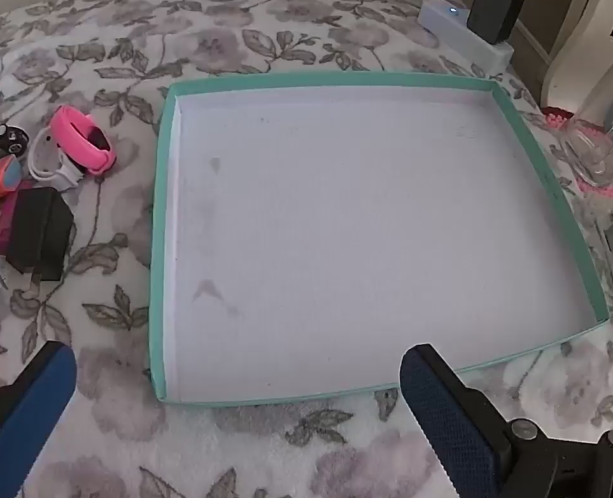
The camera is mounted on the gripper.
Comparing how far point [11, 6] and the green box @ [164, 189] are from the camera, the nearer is the green box @ [164, 189].
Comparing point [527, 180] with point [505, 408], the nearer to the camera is point [505, 408].
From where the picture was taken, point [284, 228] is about 25.2 centimeters away.
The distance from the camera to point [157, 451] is 18.2 centimeters.
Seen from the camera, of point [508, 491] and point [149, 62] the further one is point [149, 62].
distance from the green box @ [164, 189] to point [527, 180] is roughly 28.9 centimeters
